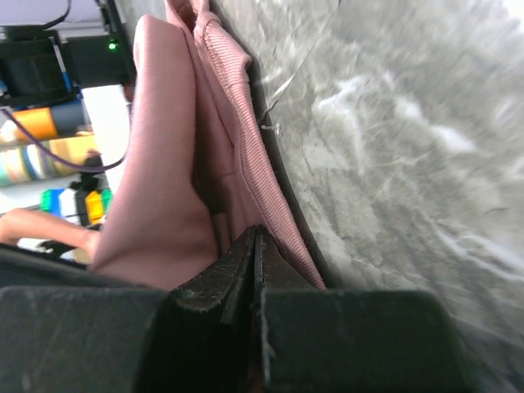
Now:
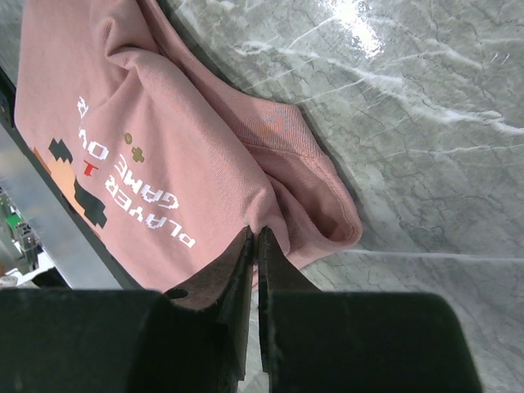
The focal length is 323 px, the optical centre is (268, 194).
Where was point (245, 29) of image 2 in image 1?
[486, 212]
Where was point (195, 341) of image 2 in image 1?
on the gripper
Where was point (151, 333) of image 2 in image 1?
on the gripper
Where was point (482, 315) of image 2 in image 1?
out of view
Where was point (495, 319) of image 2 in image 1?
out of view
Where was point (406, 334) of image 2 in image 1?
on the gripper
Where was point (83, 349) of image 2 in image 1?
on the gripper
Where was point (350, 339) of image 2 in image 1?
on the gripper
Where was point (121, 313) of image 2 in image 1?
on the gripper
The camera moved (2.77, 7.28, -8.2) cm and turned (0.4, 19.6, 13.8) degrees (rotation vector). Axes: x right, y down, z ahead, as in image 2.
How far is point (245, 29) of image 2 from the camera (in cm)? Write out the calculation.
Match in image 1: (486, 212)
Lens distortion: small
With the camera's turn undone = (486, 212) rotated by (-0.4, -19.6, -13.8) degrees = (350, 179)
Disparity in y = 179 − 29 = 150 px
Pixels from centre = 179 − 194 = -15 px
Depth = (focal length × move down − pixels from centre × move ahead) / disparity = (323 × 7.28 − (-15) × (-8.2)) / 150 = (2351.44 − 123) / 150 = 2228.44 / 150 = 14.9 cm
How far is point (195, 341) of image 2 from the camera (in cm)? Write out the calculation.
Match in image 1: it moves with the camera, so can't triangulate
Depth ≈ 4.7 cm
